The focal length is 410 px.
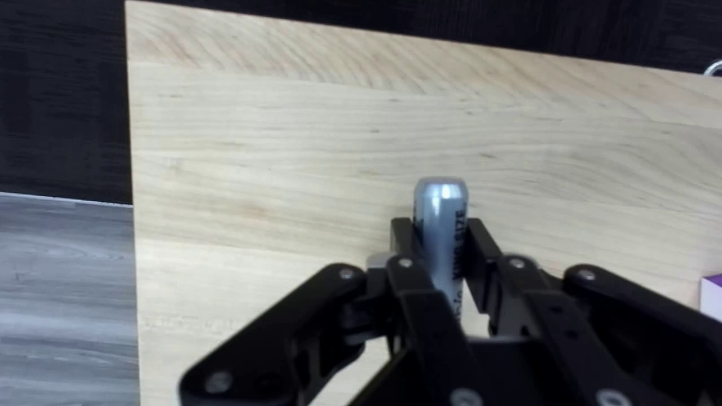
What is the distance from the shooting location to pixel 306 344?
9.6cm

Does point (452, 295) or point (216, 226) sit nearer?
point (452, 295)

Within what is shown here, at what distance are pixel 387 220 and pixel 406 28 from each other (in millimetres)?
869

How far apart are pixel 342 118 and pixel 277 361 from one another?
0.13 m

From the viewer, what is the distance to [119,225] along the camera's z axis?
1.07 m

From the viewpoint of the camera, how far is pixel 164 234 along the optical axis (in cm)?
20.4

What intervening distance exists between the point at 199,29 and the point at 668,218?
24.4cm

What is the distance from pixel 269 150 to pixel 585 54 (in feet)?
3.39

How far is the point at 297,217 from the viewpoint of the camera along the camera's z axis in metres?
0.20

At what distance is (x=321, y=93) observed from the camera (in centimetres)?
18.8

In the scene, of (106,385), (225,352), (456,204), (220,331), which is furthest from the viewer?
(106,385)

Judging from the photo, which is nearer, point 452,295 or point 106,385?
point 452,295

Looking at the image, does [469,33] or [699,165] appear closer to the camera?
[699,165]

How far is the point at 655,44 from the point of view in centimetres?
98.8

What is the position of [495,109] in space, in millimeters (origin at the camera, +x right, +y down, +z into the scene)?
(61, -44, 193)

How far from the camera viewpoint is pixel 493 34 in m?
0.97

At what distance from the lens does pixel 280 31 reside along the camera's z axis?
179mm

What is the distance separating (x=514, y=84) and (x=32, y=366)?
1.51 m

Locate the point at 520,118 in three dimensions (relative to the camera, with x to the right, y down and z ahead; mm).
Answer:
(74, -40, 195)

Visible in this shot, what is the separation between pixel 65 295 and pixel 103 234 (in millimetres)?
219

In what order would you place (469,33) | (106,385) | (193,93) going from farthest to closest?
(106,385) > (469,33) > (193,93)

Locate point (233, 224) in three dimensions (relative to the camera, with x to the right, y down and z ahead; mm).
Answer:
(-64, 10, 204)

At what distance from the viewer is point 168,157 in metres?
0.19
